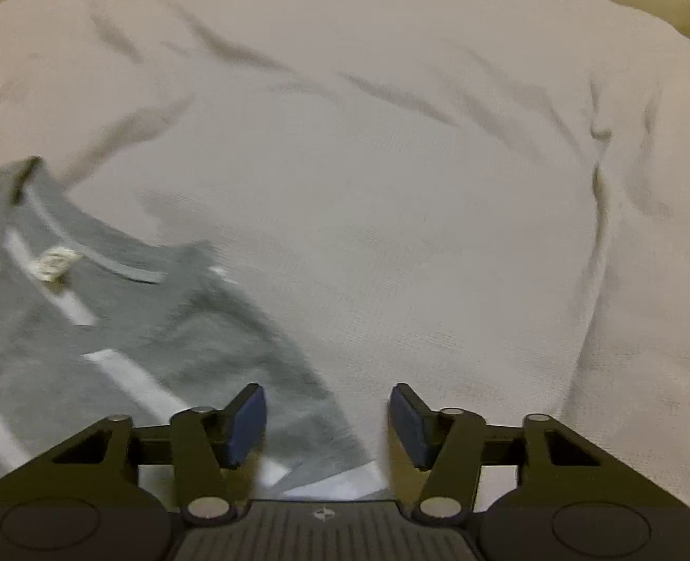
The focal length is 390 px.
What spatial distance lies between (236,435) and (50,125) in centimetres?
25.0

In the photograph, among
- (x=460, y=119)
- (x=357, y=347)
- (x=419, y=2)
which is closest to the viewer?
(x=357, y=347)

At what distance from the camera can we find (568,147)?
0.668 feet

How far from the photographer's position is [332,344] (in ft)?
0.454

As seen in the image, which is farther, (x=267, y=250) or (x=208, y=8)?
(x=208, y=8)

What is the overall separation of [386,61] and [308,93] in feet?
0.206

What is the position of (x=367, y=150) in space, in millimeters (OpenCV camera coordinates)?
(11, -63, 185)

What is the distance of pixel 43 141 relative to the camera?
189mm

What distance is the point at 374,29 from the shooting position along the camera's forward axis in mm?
248

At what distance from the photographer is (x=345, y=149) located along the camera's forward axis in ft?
0.604

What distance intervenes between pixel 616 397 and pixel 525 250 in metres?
0.075

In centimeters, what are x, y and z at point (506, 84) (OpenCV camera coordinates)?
(11.1, -13.4, 22.9)

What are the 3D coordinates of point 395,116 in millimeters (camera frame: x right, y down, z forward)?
(28, -89, 200)

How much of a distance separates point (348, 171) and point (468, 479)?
145mm

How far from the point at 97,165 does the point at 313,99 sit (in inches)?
4.91

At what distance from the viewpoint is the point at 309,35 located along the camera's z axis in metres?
0.238

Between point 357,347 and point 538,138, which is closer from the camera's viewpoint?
point 357,347

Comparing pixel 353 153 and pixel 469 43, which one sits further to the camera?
pixel 469 43

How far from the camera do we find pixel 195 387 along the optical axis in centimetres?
11.7

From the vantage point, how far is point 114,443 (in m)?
0.066

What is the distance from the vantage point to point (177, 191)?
6.61 inches

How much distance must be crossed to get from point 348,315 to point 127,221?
0.110m

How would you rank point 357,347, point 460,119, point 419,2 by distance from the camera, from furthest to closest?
point 419,2 → point 460,119 → point 357,347
